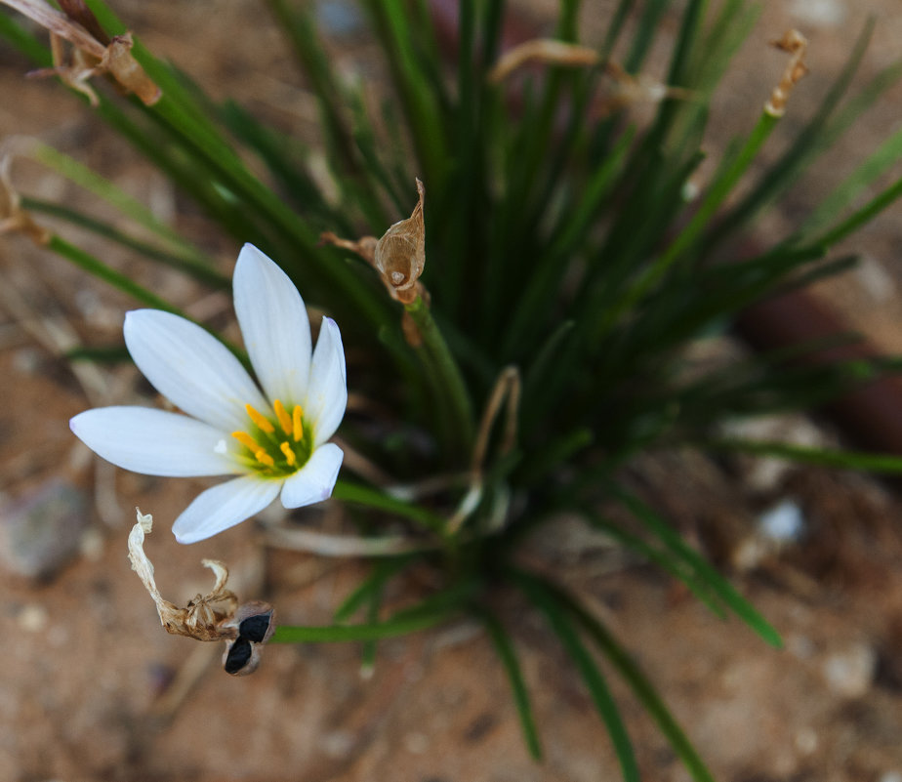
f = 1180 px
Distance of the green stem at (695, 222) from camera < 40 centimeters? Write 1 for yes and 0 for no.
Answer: 1
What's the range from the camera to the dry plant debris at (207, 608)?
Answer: Depth: 19.1 centimeters.
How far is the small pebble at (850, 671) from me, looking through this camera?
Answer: Close to 30.1 centimeters.
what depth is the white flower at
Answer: 22.3 centimeters from the camera.
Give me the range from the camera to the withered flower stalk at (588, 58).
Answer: The camera is 25.6 centimeters from the withered flower stalk at (588, 58).
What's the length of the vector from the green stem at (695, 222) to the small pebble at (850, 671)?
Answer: Straight line: 13.4 centimeters.
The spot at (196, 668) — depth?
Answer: Its depth is about 29.3 centimeters.
